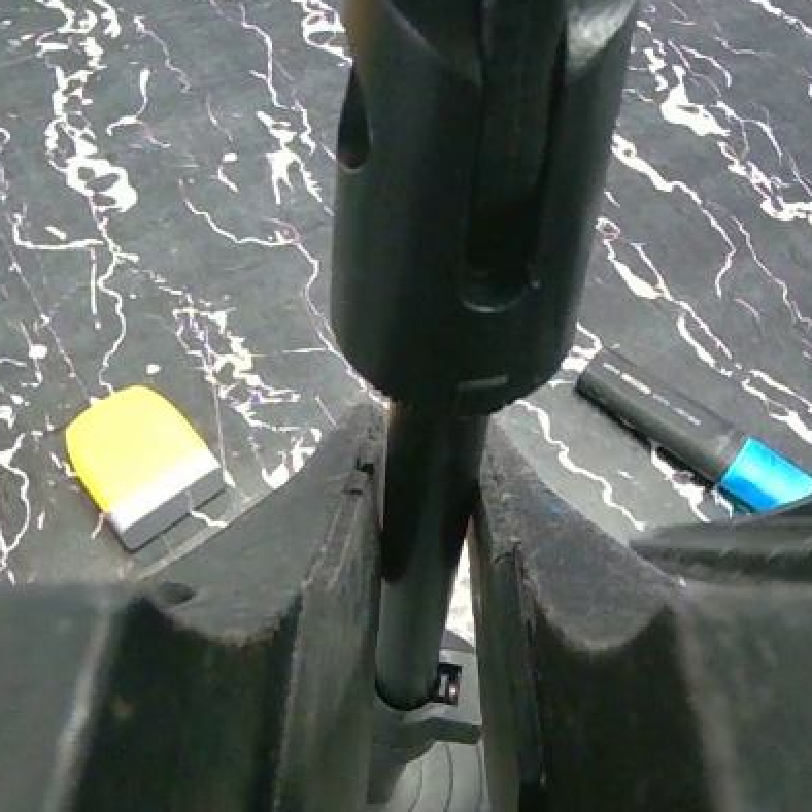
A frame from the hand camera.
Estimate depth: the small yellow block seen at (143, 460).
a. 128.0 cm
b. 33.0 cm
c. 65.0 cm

b

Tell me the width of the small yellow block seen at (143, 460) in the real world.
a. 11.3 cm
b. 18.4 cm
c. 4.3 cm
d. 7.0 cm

c

